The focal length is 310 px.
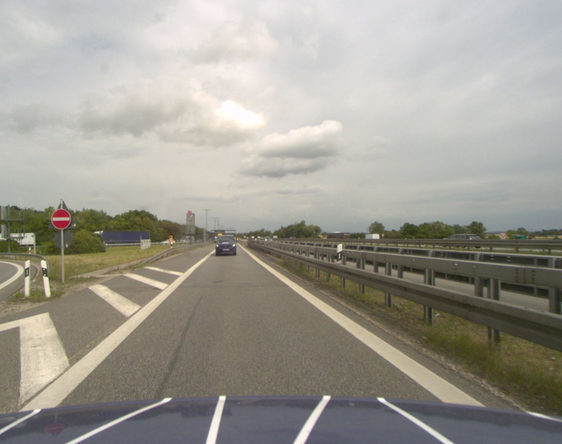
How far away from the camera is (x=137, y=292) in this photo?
8871mm

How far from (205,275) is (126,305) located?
19.6 feet

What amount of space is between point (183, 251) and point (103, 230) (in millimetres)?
47056

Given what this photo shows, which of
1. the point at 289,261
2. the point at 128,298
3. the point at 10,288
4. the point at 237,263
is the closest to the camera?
the point at 128,298

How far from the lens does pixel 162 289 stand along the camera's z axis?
9.32 meters

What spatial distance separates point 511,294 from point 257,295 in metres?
5.89

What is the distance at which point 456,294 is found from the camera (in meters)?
9.44

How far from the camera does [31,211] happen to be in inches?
2638

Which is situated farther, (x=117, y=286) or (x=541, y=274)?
(x=117, y=286)

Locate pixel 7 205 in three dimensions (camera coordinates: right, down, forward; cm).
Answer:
(-3397, -216, 3278)

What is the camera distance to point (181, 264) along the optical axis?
18.7m

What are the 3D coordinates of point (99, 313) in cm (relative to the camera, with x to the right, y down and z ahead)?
(-421, 209, 634)

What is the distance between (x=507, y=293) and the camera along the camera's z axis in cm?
395

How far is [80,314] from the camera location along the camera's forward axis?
242 inches

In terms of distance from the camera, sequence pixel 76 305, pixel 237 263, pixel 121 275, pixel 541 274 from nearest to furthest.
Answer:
pixel 541 274
pixel 76 305
pixel 121 275
pixel 237 263

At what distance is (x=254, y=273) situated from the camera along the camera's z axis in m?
13.7

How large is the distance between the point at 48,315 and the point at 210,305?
375 centimetres

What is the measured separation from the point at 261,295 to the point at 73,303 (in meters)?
5.15

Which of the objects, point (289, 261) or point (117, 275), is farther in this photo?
point (289, 261)

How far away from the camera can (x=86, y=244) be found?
3844 cm

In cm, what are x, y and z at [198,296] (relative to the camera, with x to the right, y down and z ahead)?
(-241, 211, 837)

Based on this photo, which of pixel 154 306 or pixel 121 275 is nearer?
pixel 154 306

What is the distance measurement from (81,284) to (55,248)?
3578 cm
